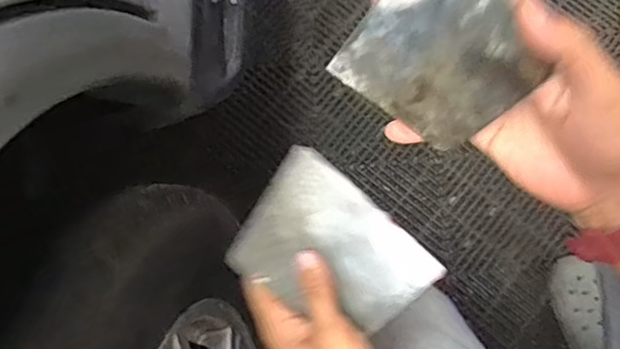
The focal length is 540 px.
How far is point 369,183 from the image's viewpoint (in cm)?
92.6

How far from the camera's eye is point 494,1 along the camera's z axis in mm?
258

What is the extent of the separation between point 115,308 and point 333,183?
7.28 inches

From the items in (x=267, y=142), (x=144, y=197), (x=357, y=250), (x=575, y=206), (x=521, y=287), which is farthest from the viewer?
(x=267, y=142)

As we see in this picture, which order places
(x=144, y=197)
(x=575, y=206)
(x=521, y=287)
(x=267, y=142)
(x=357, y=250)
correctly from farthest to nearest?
1. (x=267, y=142)
2. (x=521, y=287)
3. (x=144, y=197)
4. (x=357, y=250)
5. (x=575, y=206)

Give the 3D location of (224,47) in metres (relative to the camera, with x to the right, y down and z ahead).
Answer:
(-0.101, -0.162, 0.707)

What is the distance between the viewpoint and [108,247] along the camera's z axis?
45.9cm

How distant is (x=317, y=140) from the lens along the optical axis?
957mm

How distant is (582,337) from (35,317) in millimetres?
691

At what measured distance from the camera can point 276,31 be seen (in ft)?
3.256

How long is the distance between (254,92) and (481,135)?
69.1 centimetres

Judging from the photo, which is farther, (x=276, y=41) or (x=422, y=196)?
(x=276, y=41)

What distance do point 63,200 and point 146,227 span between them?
33.4 cm

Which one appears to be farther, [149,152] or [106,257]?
[149,152]

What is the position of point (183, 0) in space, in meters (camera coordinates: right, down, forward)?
(-0.123, -0.180, 0.580)

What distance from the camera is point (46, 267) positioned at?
1.356 feet

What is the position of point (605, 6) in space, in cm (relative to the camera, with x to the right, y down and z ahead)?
(54.1, -30.9, 87.9)

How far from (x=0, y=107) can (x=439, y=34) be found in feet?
0.720

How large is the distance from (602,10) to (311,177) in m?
0.760

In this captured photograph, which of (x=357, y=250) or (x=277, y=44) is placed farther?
(x=277, y=44)

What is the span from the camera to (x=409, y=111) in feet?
1.134

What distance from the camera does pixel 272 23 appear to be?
998mm

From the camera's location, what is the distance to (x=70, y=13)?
0.353m
